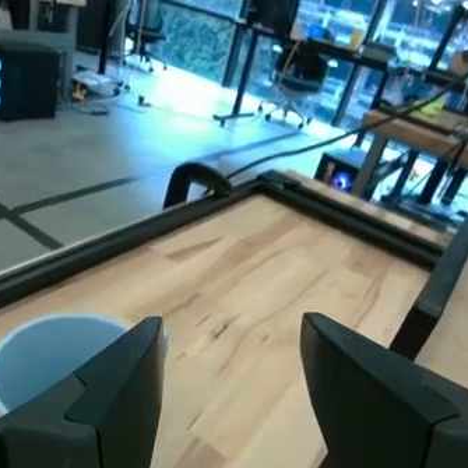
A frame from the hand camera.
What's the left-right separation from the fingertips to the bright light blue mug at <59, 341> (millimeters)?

left by 86 mm

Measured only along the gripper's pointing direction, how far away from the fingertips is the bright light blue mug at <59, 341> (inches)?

5.3 in

